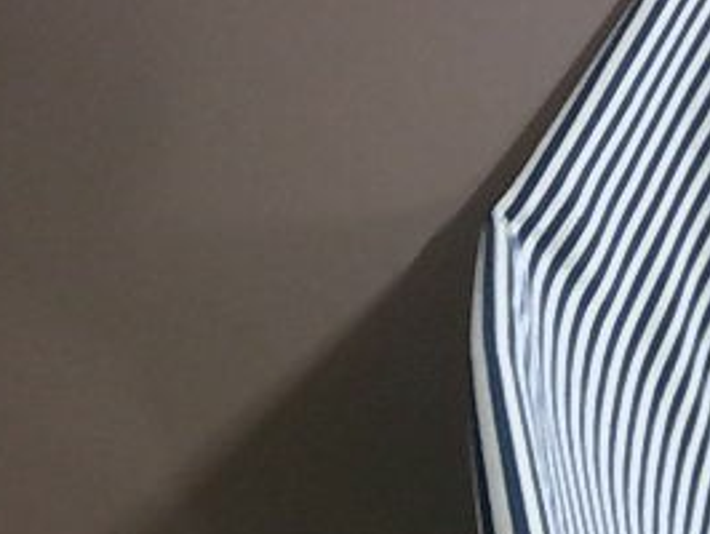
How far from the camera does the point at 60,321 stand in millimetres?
327

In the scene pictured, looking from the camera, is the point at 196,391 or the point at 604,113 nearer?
the point at 196,391

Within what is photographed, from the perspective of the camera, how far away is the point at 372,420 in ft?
1.102

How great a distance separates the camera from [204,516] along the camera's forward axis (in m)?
0.326

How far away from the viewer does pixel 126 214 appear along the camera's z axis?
33.3 cm

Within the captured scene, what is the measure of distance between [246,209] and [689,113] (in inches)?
5.19

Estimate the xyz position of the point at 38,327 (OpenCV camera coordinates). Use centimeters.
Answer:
(-8.0, 1.6, 32.6)

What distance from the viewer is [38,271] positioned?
1.073 feet

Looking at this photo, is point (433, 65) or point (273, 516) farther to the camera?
point (433, 65)

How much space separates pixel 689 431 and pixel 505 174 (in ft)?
0.294

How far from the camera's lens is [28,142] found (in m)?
0.330

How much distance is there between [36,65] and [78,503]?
11.3 centimetres

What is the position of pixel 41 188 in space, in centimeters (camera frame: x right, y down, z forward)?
(-8.0, -2.0, 33.0)

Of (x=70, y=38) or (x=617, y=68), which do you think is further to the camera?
(x=617, y=68)

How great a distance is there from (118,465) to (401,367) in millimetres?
78

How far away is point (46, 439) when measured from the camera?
323 millimetres

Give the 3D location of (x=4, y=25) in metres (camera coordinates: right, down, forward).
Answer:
(-0.089, -0.061, 0.332)

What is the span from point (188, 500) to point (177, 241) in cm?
6.8

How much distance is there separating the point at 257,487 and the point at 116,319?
0.057m

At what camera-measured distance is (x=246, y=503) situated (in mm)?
329

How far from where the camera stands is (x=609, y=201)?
1.155ft
